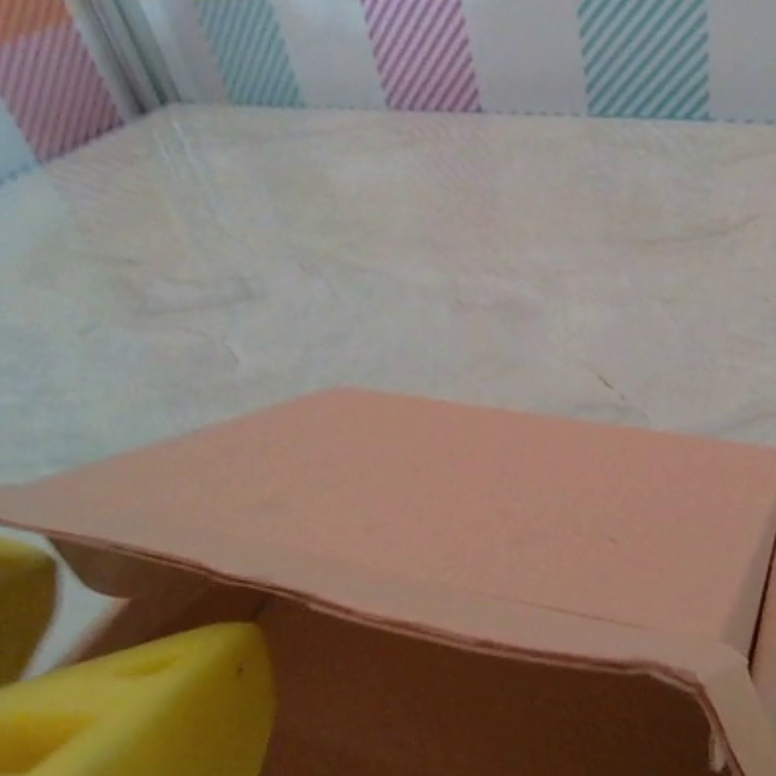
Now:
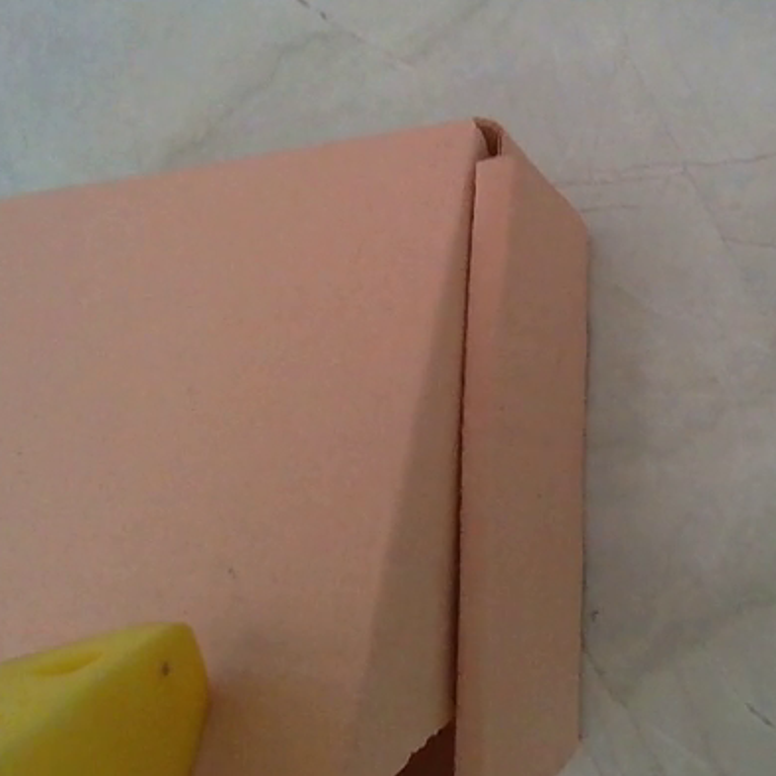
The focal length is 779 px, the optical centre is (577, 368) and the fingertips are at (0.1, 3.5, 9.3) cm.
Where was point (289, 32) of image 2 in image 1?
[591, 398]
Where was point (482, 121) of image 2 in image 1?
out of view
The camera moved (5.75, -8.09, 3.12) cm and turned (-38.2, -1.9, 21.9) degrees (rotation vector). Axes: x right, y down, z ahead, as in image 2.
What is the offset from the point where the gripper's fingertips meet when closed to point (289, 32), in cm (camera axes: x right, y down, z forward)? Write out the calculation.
Match in image 1: (591, 398)
Lens distortion: small
With the camera's turn undone = (591, 398) rotated by (38.2, 1.9, -21.9) degrees = (518, -198)
Disparity in y = -198 - 32 = -230 px
Pixels from centre = -198 - 368 = -566 px
Depth = (focal length * move down - pixels from centre * move ahead) / disparity = (779 * (-8.09) - (-566) * 3.12) / (-230) = (-6302.11 - (-1765.92)) / (-230) = -4536.19 / (-230) = 19.7 cm
Right of the camera ~ -7.4 cm
Down from the camera ~ -8.6 cm
From the fingertips = (right, down, depth) - fingertips = (-7.4, -8.6, 19.7) - (0.1, 3.5, 9.3) = (-7.5, -12.1, 10.4) cm
Is that point where the fingertips would close? no
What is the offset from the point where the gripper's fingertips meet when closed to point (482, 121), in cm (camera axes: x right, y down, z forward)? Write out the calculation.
Match in image 1: out of view, so can't triangulate
Estimated depth ~ 12.7 cm
Right of the camera = (x - centre x) * depth / focal length = (482 - 577) * 12.7 / 779 = -1.5 cm
Down from the camera = (y - centre y) * depth / focal length = (121 - 368) * 12.7 / 779 = -4.0 cm
From the fingertips = (right, down, depth) - fingertips = (-1.5, -4.0, 12.7) - (0.1, 3.5, 9.3) = (-1.6, -7.5, 3.4) cm
Is that point where the fingertips would close? no
